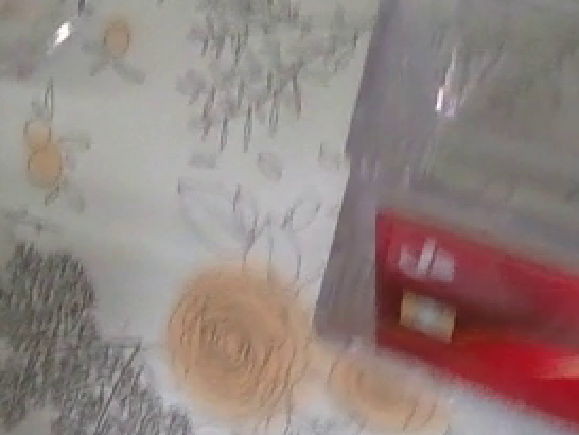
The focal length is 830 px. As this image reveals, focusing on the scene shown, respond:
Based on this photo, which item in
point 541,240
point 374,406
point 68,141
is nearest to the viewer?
point 541,240

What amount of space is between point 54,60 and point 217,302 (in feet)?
0.279

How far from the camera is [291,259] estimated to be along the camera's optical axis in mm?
209

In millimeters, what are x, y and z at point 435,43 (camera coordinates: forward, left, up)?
(194, -32, 38)

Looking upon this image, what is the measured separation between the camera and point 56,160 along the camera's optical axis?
0.236 meters

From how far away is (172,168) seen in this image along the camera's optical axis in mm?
221

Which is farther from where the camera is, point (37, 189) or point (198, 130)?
point (37, 189)

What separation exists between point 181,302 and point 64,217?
0.045 m

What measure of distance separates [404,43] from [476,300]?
7.0 centimetres

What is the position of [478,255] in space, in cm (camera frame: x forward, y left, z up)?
(14.4, -3.1, -0.7)

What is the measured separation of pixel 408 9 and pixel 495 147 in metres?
0.037

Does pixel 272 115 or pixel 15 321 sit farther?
pixel 15 321

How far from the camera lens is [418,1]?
0.196 m

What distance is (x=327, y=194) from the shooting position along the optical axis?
0.205 metres

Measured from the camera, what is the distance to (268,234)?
0.211 meters

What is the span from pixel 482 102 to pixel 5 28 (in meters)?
0.118

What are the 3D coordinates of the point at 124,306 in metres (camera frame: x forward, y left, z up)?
(0.229, 0.047, -0.025)

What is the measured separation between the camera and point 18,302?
24.4 centimetres

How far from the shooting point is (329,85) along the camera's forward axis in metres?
0.204

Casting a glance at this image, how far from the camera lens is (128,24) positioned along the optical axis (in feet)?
0.740

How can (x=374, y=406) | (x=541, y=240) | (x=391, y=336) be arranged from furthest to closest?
1. (x=374, y=406)
2. (x=391, y=336)
3. (x=541, y=240)

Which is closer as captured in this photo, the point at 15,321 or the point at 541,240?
the point at 541,240

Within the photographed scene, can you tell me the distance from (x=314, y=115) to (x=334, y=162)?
0.012m
